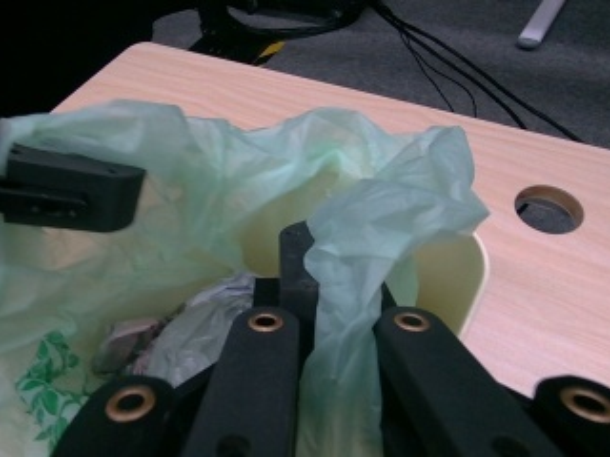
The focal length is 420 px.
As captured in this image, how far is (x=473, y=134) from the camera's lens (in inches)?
15.92

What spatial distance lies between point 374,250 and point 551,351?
0.834 feet

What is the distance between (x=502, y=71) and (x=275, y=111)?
1.25m

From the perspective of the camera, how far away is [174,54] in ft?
1.78

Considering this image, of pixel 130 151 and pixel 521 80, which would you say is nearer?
pixel 130 151

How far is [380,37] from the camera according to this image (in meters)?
1.60

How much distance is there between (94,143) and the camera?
0.428 feet

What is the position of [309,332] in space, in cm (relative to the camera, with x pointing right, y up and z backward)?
(0.1, -2.1, -8.2)

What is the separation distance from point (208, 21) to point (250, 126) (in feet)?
4.44

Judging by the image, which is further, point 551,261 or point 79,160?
point 551,261

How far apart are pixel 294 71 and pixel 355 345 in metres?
1.59

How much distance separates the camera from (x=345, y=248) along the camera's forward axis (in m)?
0.09

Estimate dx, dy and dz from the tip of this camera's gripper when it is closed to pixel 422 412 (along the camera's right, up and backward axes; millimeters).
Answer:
(14, -18, 56)

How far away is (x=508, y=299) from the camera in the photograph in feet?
1.01

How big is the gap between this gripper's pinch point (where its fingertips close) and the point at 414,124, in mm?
342

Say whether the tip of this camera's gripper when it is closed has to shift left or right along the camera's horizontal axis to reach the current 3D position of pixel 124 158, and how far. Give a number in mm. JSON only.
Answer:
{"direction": "left", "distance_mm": 65}

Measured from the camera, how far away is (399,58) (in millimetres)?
1514

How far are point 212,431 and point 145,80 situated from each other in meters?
0.55

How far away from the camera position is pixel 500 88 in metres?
1.37

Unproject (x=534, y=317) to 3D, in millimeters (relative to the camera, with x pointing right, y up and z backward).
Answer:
(159, -62, -298)

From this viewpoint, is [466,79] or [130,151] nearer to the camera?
[130,151]

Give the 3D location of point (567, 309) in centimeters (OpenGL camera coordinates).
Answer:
(18.2, -5.6, -29.9)

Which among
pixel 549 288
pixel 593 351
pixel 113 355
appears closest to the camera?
pixel 113 355

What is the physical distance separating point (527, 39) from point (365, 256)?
5.501 feet

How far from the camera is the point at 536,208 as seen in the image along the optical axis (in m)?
0.36

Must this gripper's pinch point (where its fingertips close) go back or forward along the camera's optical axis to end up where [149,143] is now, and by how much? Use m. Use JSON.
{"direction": "forward", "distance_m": 0.037}

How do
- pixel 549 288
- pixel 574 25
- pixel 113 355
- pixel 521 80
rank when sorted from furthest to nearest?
pixel 574 25, pixel 521 80, pixel 549 288, pixel 113 355
